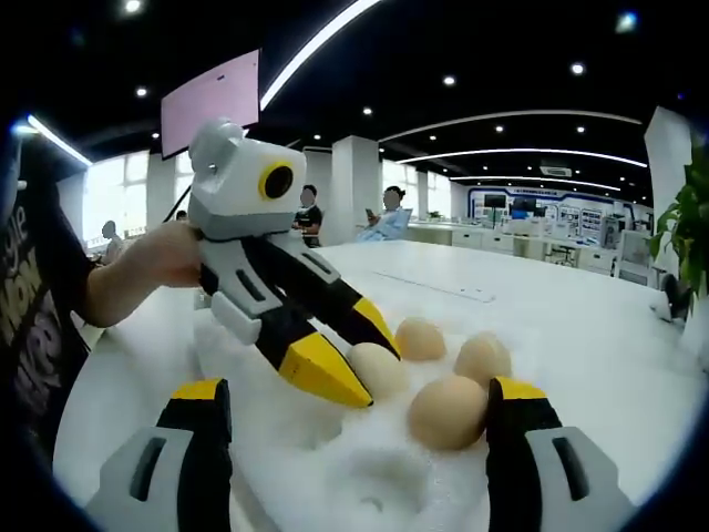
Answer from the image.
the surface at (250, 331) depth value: 10.4 centimeters
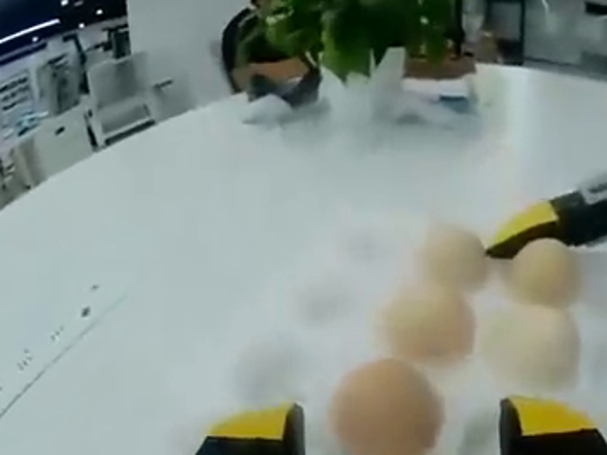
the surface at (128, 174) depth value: 56.0 centimeters
